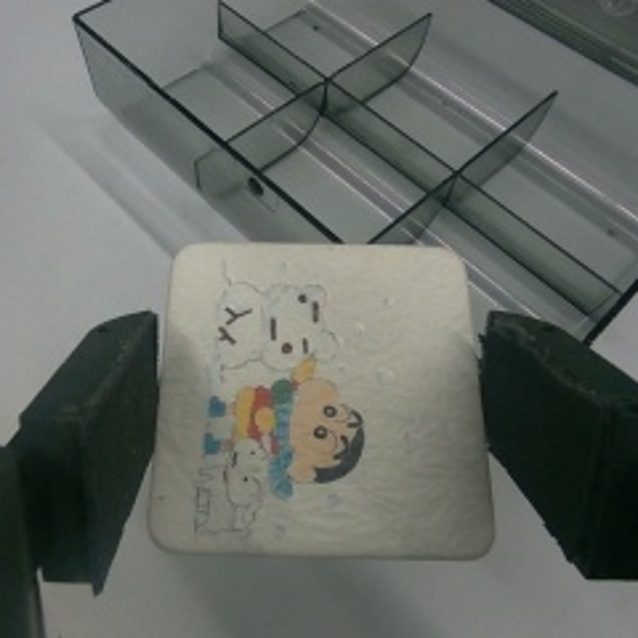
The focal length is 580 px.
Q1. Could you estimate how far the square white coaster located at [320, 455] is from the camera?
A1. 8.6 centimetres from the camera.

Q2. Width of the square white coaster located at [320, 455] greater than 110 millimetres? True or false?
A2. false

